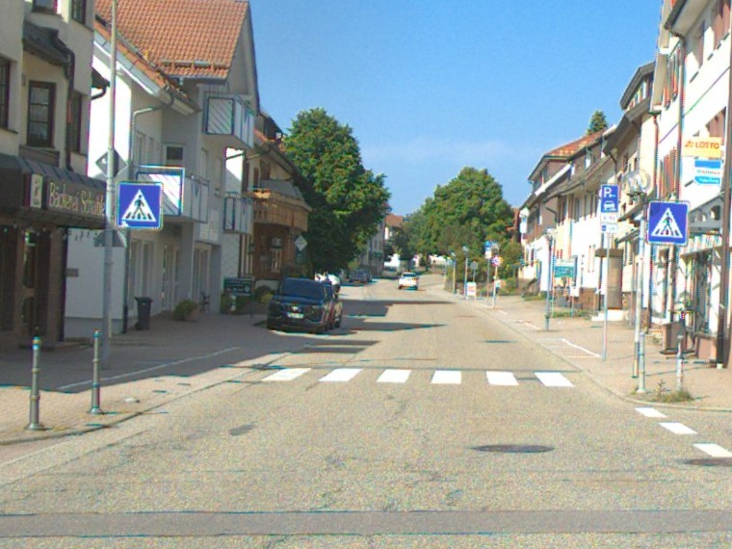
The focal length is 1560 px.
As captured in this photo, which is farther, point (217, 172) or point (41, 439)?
point (217, 172)

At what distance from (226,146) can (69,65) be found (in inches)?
823

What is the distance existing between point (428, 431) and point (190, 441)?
8.38 ft

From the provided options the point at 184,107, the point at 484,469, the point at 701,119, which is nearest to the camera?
the point at 484,469

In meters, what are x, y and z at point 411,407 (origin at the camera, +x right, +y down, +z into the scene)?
(0.62, 1.70, 20.95)

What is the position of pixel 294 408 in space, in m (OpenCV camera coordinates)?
(-0.93, 1.68, 20.77)

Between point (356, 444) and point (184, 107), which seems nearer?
point (356, 444)

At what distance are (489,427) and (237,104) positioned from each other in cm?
3495

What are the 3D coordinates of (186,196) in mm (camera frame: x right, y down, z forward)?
(-5128, -2141, 46096)

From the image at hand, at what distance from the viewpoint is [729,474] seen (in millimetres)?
12822

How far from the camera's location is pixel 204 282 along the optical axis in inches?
2435

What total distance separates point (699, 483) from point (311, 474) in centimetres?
322

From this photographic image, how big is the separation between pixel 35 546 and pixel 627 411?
12006mm

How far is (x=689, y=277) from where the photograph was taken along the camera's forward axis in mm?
41683

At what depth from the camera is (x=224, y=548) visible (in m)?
9.37

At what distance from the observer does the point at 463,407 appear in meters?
20.9

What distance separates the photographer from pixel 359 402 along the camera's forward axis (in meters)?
21.8

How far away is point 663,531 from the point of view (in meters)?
9.75

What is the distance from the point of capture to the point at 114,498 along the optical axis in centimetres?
1178

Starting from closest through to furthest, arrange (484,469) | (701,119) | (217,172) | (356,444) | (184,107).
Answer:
1. (484,469)
2. (356,444)
3. (701,119)
4. (184,107)
5. (217,172)

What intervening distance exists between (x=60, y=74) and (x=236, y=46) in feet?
53.4

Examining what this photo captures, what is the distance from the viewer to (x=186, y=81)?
1959 inches

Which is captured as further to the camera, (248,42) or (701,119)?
(248,42)
